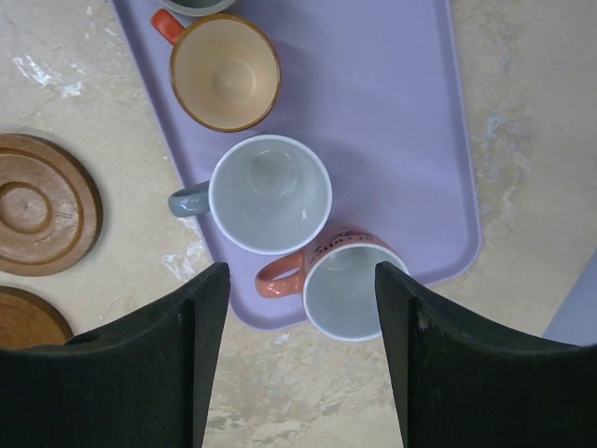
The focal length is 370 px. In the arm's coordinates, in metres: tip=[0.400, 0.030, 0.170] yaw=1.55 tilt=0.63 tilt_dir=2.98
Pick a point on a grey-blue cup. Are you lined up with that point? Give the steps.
Grey-blue cup: pixel (266, 196)
Where the gripper would land if lowered straight down: (287, 208)
Offset right in the image ≈ -0.015 m
Offset up in the image ≈ 0.006 m
Image right, in the arm's axes = (cos(yaw), sin(yaw)) = (cos(1.55), sin(1.55)) = (0.021, 1.000)
Image up, in the arm's axes = (-sin(yaw), cos(yaw)) = (-1.000, 0.021)
Move = offset right × image right + offset up × image up = -0.015 × (0.021, 1.000) + 0.006 × (-1.000, 0.021) = (-0.006, -0.015) m
Target = tip + move = (0.400, 0.030) + (-0.006, -0.015) = (0.394, 0.015) m
Length of the move = √((-0.006)² + (-0.015)²) = 0.016 m
Lined up (within 0.02 m)? 0.016 < 0.02, so yes
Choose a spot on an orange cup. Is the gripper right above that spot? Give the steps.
Orange cup: pixel (225, 64)
Where the gripper would land if lowered straight down: (287, 208)
Offset right in the image ≈ -0.041 m
Offset up in the image ≈ 0.098 m
Image right, in the arm's axes = (cos(yaw), sin(yaw)) = (cos(1.55), sin(1.55)) = (0.021, 1.000)
Image up, in the arm's axes = (-sin(yaw), cos(yaw)) = (-1.000, 0.021)
Move = offset right × image right + offset up × image up = -0.041 × (0.021, 1.000) + 0.098 × (-1.000, 0.021) = (-0.099, -0.039) m
Target = tip + move = (0.400, 0.030) + (-0.099, -0.039) = (0.301, -0.009) m
Length of the move = √((-0.099)² + (-0.039)²) = 0.106 m
Lined up (within 0.02 m)? 0.106 ≥ 0.02, so no
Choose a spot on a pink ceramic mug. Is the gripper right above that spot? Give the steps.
Pink ceramic mug: pixel (334, 277)
Where the gripper would land if lowered straight down: (287, 208)
Offset right in the image ≈ 0.036 m
Offset up in the image ≈ -0.060 m
Image right, in the arm's axes = (cos(yaw), sin(yaw)) = (cos(1.55), sin(1.55)) = (0.021, 1.000)
Image up, in the arm's axes = (-sin(yaw), cos(yaw)) = (-1.000, 0.021)
Move = offset right × image right + offset up × image up = 0.036 × (0.021, 1.000) + (-0.060) × (-1.000, 0.021) = (0.061, 0.035) m
Target = tip + move = (0.400, 0.030) + (0.061, 0.035) = (0.461, 0.065) m
Length of the move = √(0.061² + 0.035²) = 0.070 m
Lined up (within 0.02 m)? 0.070 ≥ 0.02, so no
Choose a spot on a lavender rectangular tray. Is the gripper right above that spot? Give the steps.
Lavender rectangular tray: pixel (371, 98)
Where the gripper would land if lowered straight down: (287, 208)
Offset right in the image ≈ 0.066 m
Offset up in the image ≈ 0.076 m
Image right, in the arm's axes = (cos(yaw), sin(yaw)) = (cos(1.55), sin(1.55)) = (0.021, 1.000)
Image up, in the arm's axes = (-sin(yaw), cos(yaw)) = (-1.000, 0.021)
Move = offset right × image right + offset up × image up = 0.066 × (0.021, 1.000) + 0.076 × (-1.000, 0.021) = (-0.075, 0.068) m
Target = tip + move = (0.400, 0.030) + (-0.075, 0.068) = (0.325, 0.098) m
Length of the move = √((-0.075)² + 0.068²) = 0.101 m
Lined up (within 0.02 m)? 0.101 ≥ 0.02, so no
